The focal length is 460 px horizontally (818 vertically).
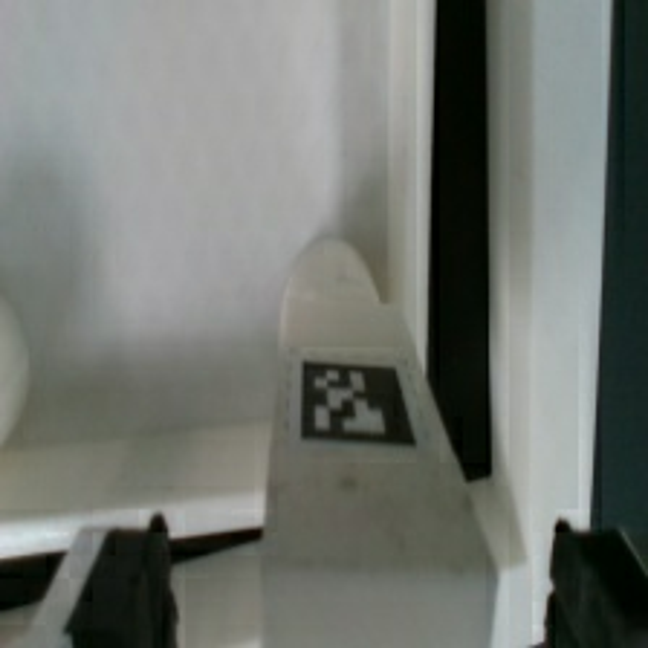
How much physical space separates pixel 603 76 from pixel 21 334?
0.176 meters

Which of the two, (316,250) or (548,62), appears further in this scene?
(316,250)

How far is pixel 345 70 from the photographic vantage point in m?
0.139

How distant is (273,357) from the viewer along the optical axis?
6.08 inches

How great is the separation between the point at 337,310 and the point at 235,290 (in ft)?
0.161

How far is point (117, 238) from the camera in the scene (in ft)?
0.471

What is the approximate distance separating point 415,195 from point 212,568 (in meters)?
0.103

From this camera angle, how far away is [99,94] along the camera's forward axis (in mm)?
135

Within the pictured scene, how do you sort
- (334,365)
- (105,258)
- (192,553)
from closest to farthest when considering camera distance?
(334,365) → (105,258) → (192,553)

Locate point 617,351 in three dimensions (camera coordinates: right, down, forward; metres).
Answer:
(0.105, 0.007, 0.166)

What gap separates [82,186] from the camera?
140 millimetres

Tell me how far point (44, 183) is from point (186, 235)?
0.138 feet

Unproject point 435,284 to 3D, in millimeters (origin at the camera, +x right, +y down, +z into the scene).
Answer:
(36, -7, 156)

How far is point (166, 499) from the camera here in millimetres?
140

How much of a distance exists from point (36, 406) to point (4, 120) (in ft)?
0.171

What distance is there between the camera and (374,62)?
5.49 inches

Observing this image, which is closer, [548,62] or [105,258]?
[548,62]

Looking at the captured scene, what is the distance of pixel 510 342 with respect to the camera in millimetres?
145

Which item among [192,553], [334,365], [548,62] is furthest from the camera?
[192,553]

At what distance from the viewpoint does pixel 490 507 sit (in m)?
0.163

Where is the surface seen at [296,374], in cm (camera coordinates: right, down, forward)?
(-0.6, 0.6, 9.1)

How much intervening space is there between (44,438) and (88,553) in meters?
0.097
